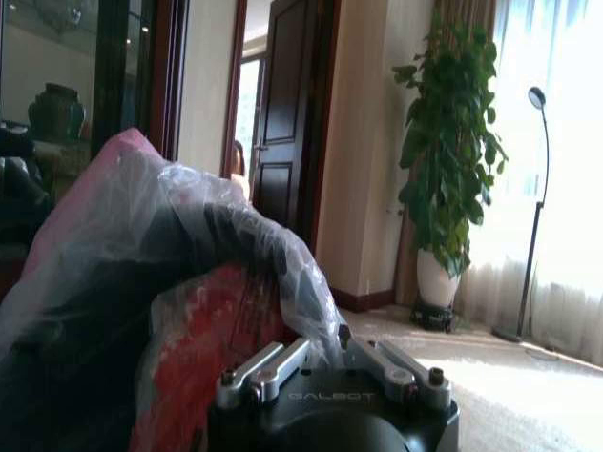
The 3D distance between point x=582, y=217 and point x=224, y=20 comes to 262 cm.
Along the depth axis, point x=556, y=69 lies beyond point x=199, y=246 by 216 cm.
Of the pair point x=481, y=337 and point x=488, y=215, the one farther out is point x=488, y=215.
